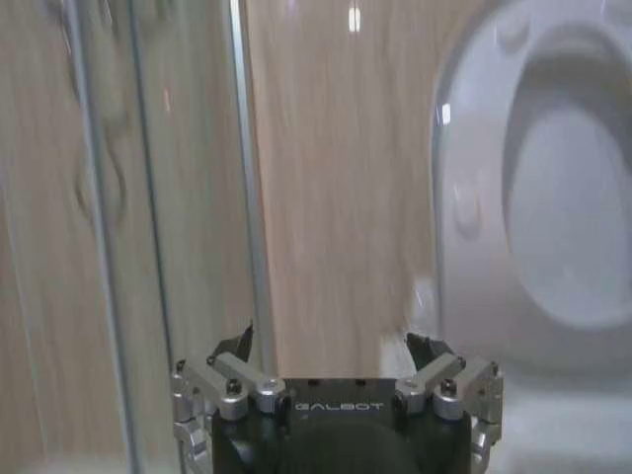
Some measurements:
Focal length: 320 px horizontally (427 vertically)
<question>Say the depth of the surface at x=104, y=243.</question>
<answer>approx. 0.413 m</answer>
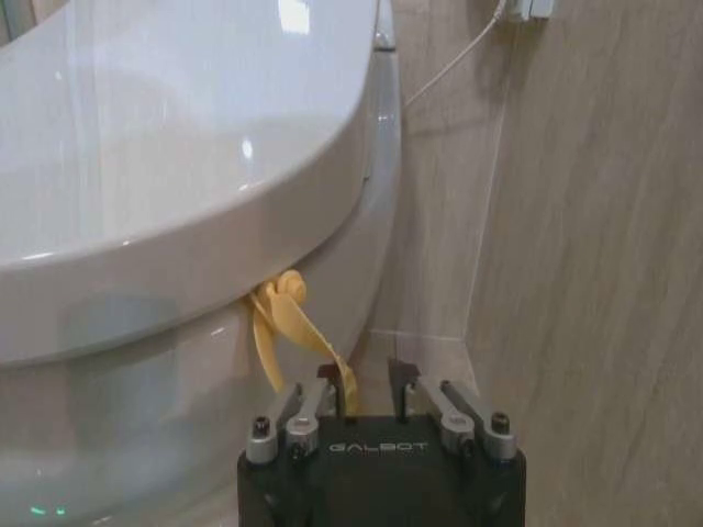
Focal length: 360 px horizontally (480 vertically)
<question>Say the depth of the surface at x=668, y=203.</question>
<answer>approx. 0.304 m</answer>
